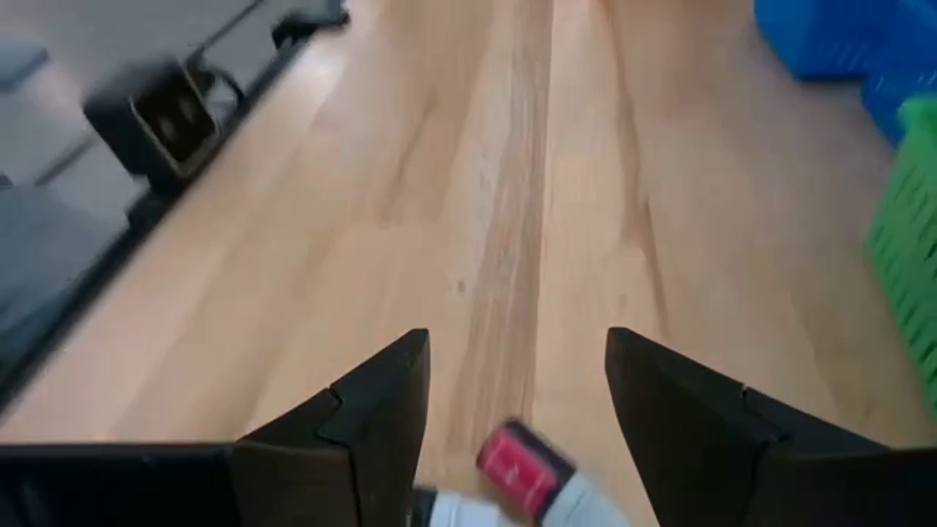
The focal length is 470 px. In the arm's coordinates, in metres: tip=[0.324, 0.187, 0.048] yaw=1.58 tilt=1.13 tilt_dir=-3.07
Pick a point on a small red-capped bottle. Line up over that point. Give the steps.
Small red-capped bottle: at (516, 472)
Where the gripper would land: (523, 419)
Gap right in the image ≈ -0.003 m
Gap up in the image ≈ -0.015 m
Image right, in the arm's axes = (cos(yaw), sin(yaw)) = (cos(1.58), sin(1.58)) = (-0.009, 1.000)
Image up, in the arm's axes = (-sin(yaw), cos(yaw)) = (-1.000, -0.009)
Move = gap right × image right + gap up × image up = -0.003 × (-0.009, 1.000) + (-0.015) × (-1.000, -0.009) = (0.015, -0.003) m
New position = tip + move = (0.324, 0.187) + (0.015, -0.003) = (0.339, 0.184) m
Length of the move = √(0.015² + (-0.003)²) = 0.015 m
Already lined up (within 0.02 m)? 0.015 < 0.02, so yes
